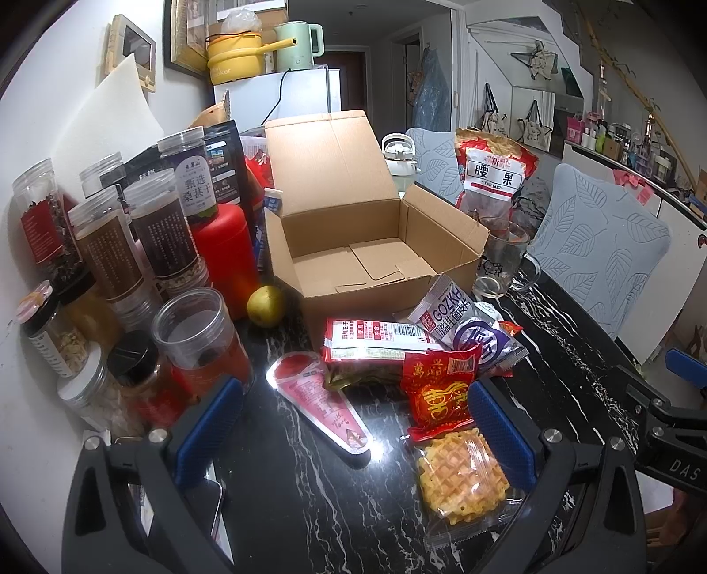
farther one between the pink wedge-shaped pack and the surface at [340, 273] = surface at [340, 273]
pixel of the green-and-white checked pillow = Not in this picture.
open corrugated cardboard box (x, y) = [371, 247]
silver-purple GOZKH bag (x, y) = [469, 327]
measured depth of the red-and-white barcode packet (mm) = 268
